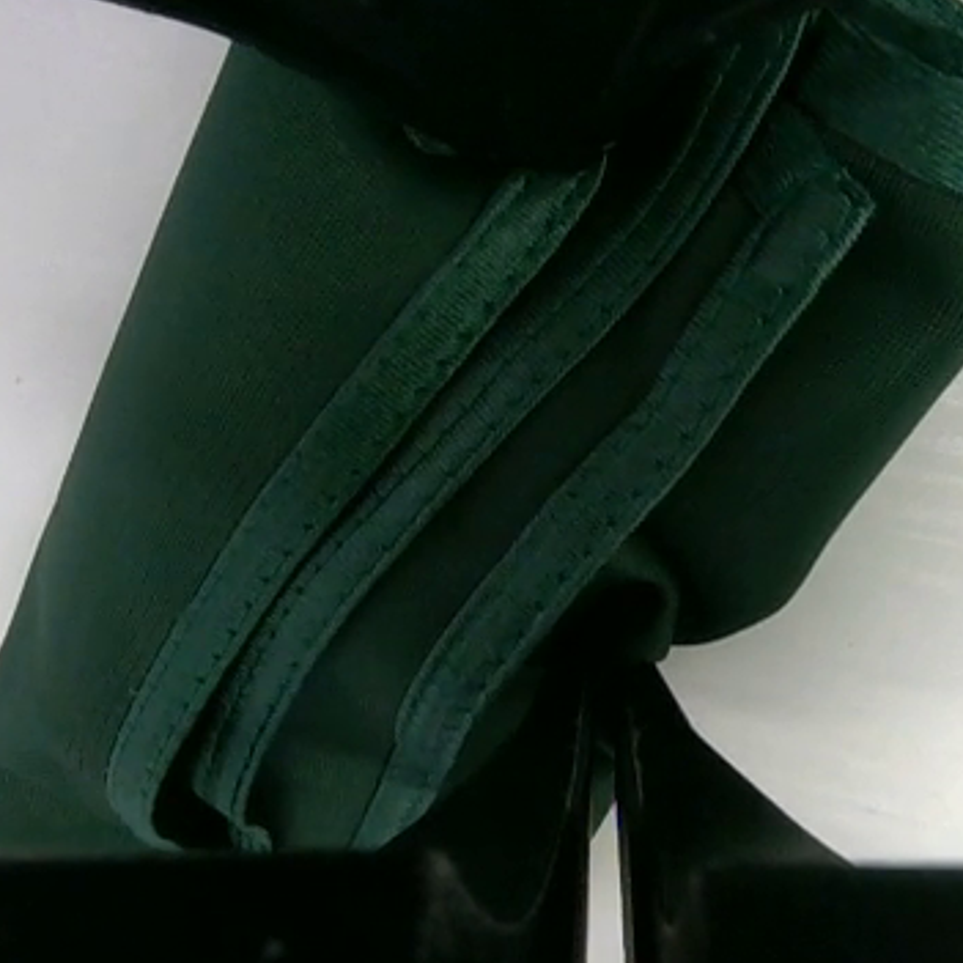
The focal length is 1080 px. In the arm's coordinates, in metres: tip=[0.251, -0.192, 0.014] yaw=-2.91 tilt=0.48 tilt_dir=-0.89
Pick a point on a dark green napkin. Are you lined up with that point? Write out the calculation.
Dark green napkin: at (437, 415)
Spot straight below the gripper: (607, 641)
Error right in the image ≈ -0.011 m
Error up in the image ≈ 0.044 m
Image right, in the arm's axes = (cos(yaw), sin(yaw)) = (cos(-2.91), sin(-2.91)) = (-0.973, -0.230)
Image up, in the arm's axes = (-sin(yaw), cos(yaw)) = (0.230, -0.973)
Move = error right · image right + error up · image up = -0.011 · (-0.973, -0.230) + 0.044 · (0.230, -0.973) = (0.021, -0.040) m
Target = tip + move = (0.251, -0.192) + (0.021, -0.040) = (0.272, -0.232) m
Distance to move = √(0.021² + (-0.040)²) = 0.045 m
Lined up (within 0.02 m)? 0.045 ≥ 0.02, so no
